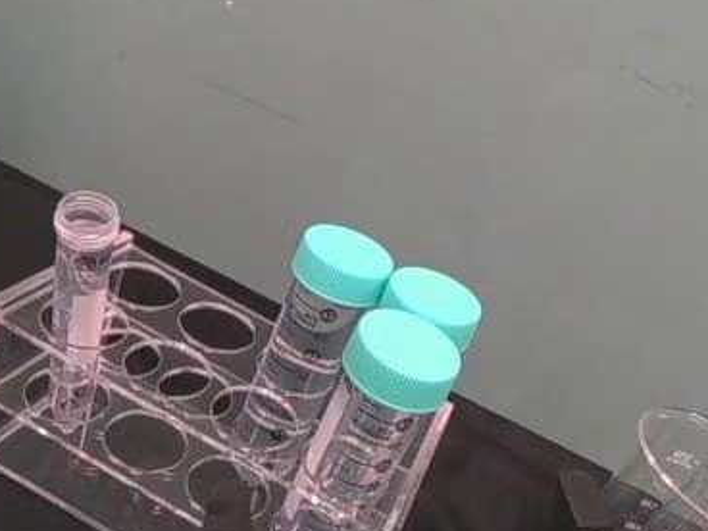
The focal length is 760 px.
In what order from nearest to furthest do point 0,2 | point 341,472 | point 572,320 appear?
point 341,472, point 572,320, point 0,2

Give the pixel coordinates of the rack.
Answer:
(143,420)

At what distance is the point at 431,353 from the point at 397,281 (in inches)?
1.49

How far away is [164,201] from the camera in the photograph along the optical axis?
2.898 ft

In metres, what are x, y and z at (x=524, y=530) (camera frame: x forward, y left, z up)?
(0.342, -0.076, -0.118)

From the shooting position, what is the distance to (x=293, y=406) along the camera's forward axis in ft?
0.93

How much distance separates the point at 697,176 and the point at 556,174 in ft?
0.41

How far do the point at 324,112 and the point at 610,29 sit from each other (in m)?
0.29

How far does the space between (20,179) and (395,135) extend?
0.39 meters

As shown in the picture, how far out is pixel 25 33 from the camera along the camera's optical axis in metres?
0.85

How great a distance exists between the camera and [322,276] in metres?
0.26

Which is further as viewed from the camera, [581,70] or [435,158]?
[435,158]

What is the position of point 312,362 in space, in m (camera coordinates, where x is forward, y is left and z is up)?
(0.273, 0.015, -0.035)

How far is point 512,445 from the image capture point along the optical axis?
383mm

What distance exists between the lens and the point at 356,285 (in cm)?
25.5

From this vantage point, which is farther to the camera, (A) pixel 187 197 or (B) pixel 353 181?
(A) pixel 187 197

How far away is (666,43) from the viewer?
2.108 feet

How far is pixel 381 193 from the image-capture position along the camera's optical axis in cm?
79.2
